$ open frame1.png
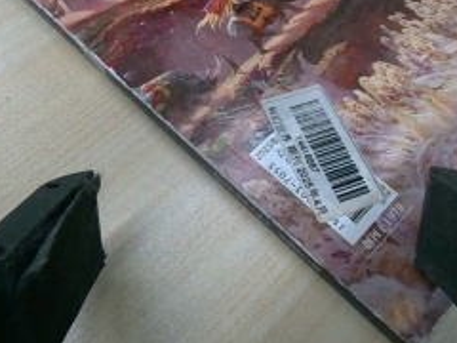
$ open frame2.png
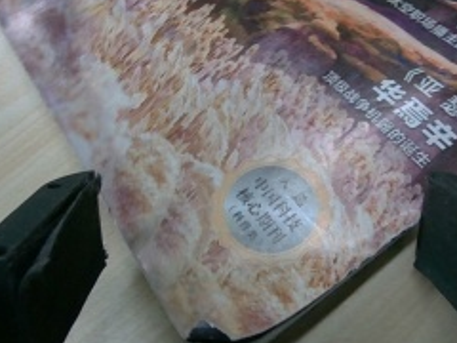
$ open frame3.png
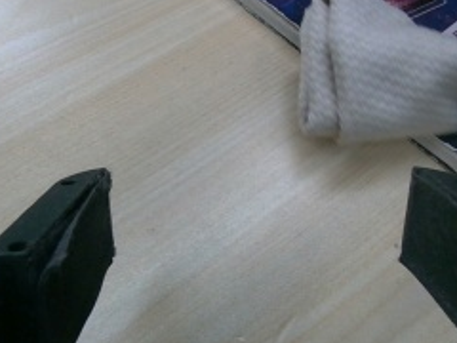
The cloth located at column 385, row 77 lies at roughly 13 cm from the camera.
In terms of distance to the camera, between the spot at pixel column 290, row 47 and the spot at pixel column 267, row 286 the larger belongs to the spot at pixel column 290, row 47.
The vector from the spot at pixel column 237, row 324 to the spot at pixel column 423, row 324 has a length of 5 cm.
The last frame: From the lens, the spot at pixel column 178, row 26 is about 18 cm away.
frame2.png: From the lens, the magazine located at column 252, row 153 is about 10 cm away.
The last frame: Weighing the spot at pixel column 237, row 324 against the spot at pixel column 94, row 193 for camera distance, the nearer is the spot at pixel column 94, row 193.
